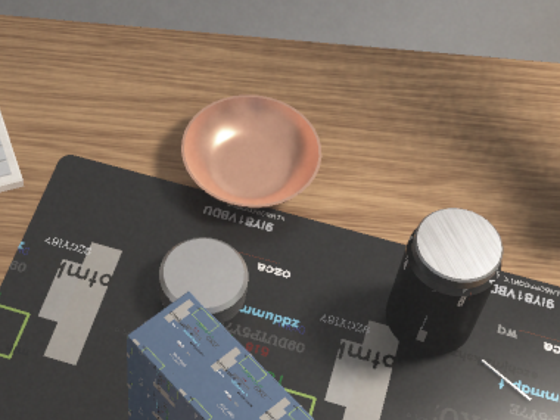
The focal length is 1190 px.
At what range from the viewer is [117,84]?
1297 millimetres

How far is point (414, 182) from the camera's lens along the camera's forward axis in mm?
1259

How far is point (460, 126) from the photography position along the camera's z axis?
1307 mm

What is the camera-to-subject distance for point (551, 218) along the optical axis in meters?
1.25

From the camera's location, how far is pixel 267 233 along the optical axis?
47.43 inches

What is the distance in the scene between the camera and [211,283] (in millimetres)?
1125

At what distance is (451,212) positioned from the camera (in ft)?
3.52

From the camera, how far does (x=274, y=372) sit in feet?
3.67
